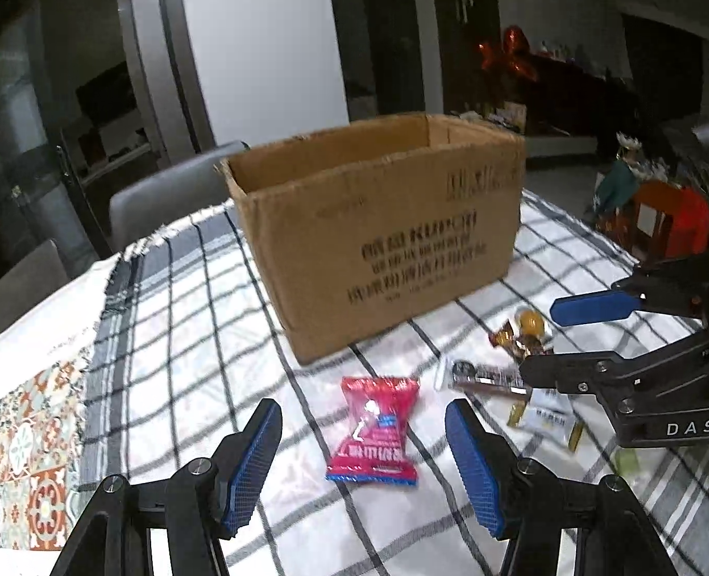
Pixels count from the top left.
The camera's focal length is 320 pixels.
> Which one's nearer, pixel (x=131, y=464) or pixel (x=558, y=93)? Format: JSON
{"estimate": "pixel (x=131, y=464)"}
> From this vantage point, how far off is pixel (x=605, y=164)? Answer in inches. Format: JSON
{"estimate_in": 106.0}
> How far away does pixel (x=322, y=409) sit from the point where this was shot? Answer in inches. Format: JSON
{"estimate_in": 9.0}
